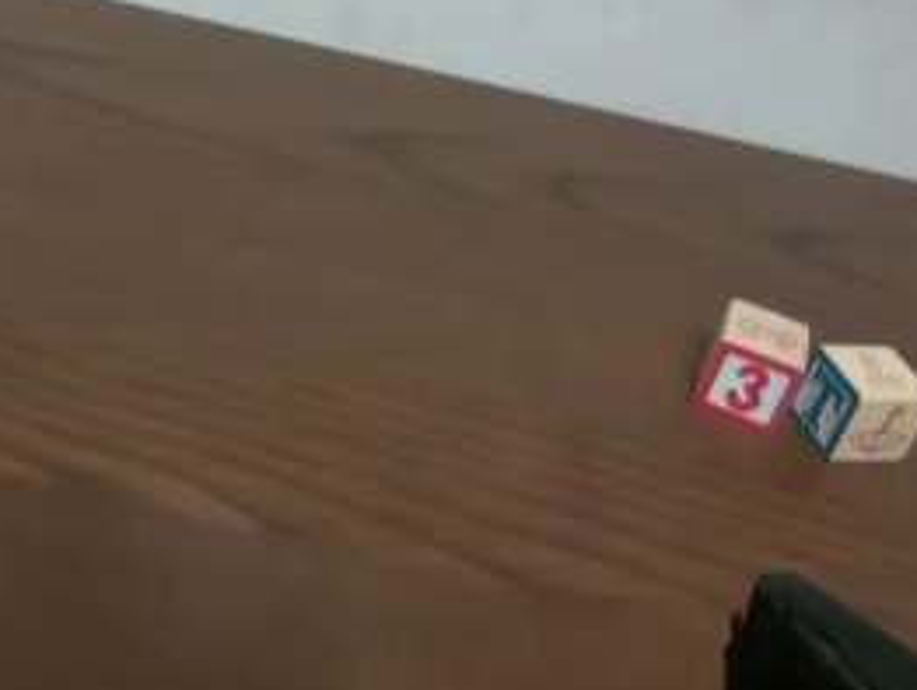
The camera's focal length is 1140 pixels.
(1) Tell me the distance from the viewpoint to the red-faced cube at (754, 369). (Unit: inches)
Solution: Approximately 15 in.
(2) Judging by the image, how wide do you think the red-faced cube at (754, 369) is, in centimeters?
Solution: roughly 3 cm
